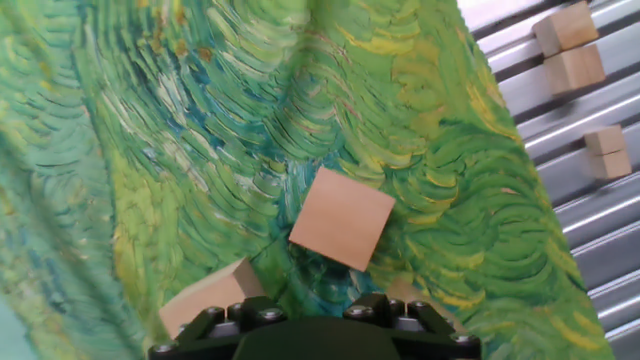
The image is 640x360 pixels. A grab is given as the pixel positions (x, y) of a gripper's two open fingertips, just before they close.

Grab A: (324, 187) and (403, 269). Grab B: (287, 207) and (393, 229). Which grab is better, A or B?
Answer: B

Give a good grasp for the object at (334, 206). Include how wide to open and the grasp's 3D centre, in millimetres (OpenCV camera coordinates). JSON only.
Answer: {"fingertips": [[292, 194], [388, 236]], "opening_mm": 82, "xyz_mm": [14, 31, 355]}

